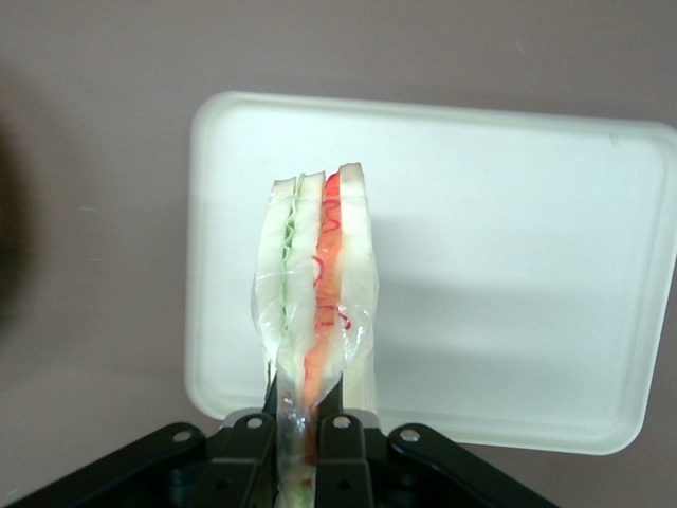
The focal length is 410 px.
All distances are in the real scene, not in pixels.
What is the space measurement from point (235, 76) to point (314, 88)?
6.3 centimetres

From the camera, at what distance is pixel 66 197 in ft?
1.104

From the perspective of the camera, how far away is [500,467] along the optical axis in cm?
35.0

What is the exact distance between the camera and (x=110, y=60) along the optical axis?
321mm

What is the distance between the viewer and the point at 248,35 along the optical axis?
1.032 feet

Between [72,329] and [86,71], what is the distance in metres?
0.214

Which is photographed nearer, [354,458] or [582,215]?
[354,458]

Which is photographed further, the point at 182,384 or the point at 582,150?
the point at 182,384

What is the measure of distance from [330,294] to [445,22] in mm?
265

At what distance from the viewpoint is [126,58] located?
1.052ft

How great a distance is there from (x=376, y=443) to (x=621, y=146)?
31.7 centimetres

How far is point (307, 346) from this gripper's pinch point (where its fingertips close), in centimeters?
3.7

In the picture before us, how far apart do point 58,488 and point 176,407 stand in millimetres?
289

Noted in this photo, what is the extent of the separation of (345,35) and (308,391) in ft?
0.919

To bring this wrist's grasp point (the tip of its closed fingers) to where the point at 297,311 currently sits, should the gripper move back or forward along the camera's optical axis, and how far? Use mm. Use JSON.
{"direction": "back", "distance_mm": 24}

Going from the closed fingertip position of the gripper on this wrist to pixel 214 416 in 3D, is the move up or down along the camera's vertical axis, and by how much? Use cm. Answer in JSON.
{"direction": "down", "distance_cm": 8.3}

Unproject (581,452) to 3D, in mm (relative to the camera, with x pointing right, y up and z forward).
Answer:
(203, -163, 346)

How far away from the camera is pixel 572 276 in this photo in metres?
0.326

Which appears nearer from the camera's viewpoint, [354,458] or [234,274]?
[354,458]

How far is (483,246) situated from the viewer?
12.83 inches

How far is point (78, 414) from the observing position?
36.2cm

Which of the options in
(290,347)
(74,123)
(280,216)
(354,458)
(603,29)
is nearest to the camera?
(354,458)

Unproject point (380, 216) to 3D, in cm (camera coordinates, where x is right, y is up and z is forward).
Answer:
(3.1, 3.4, 32.7)

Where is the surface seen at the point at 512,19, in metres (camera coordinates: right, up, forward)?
(0.128, 0.179, 0.304)

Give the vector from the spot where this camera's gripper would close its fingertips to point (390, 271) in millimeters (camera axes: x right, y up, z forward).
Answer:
(52, 43, 168)

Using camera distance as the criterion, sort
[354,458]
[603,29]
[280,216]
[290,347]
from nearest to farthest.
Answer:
[354,458]
[290,347]
[280,216]
[603,29]

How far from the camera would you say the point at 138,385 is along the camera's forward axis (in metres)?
0.356
